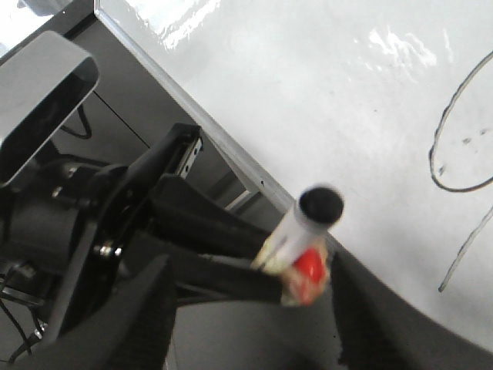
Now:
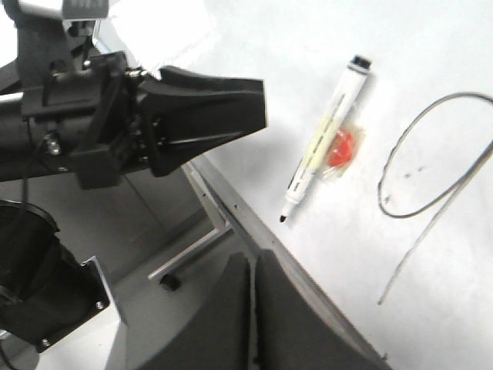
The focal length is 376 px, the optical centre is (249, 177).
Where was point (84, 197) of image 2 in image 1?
hidden
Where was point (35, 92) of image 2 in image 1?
moved
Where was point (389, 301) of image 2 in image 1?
[453, 287]
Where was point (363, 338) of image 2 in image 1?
hidden
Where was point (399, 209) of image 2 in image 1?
[458, 181]
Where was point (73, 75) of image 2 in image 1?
moved
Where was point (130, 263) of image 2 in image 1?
hidden
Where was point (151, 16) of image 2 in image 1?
out of view
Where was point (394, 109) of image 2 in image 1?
[443, 59]
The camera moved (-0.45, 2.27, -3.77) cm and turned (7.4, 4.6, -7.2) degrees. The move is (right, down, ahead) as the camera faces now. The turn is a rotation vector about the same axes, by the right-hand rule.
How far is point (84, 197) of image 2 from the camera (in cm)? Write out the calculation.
Match in image 1: hidden, so can't triangulate
Depth: about 113.5 cm
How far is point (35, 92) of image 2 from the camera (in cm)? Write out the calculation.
Match in image 1: it moved, so can't triangulate
Depth: about 22.3 cm
